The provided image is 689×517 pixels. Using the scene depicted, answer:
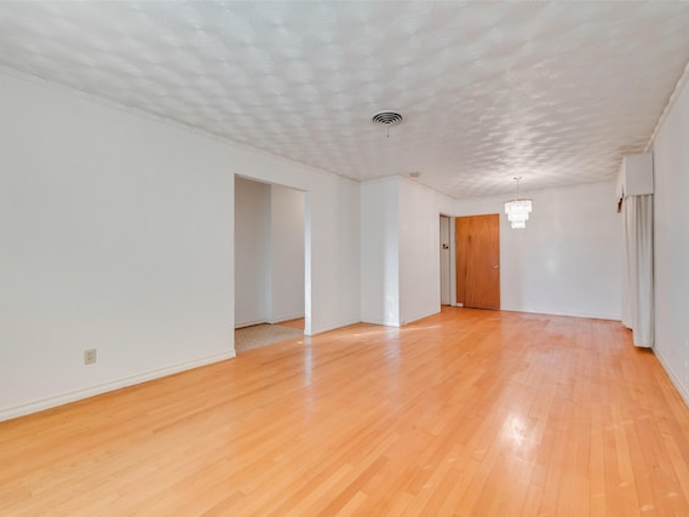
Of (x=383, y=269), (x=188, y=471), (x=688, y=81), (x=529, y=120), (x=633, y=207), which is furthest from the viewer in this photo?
(x=383, y=269)

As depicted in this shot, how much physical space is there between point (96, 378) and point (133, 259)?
41.0 inches

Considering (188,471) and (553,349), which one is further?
(553,349)

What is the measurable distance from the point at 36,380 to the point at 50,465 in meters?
0.96

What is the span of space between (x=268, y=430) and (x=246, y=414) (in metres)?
0.32

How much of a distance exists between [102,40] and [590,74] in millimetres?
3385

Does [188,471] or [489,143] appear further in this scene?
[489,143]

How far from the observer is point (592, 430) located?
2084 millimetres

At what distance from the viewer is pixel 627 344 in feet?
13.2

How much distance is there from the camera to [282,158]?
4431mm

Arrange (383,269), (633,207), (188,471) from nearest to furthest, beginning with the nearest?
(188,471) < (633,207) < (383,269)

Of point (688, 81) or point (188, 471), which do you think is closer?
point (188, 471)

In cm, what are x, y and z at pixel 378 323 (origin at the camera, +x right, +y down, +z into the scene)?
(60, 112, 561)

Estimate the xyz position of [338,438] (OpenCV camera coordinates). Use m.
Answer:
(-0.03, 1.16, 2.10)

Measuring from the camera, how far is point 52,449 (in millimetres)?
2103

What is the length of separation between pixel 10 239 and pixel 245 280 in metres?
3.40

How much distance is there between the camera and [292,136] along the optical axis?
367cm

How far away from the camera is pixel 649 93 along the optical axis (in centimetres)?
260

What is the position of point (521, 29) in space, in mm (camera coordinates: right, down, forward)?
(1063, -1372, 1903)

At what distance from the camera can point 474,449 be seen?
1923mm

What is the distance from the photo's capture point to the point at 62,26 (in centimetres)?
204

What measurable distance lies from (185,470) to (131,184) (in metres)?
2.48

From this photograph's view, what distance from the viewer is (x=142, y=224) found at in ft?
10.4
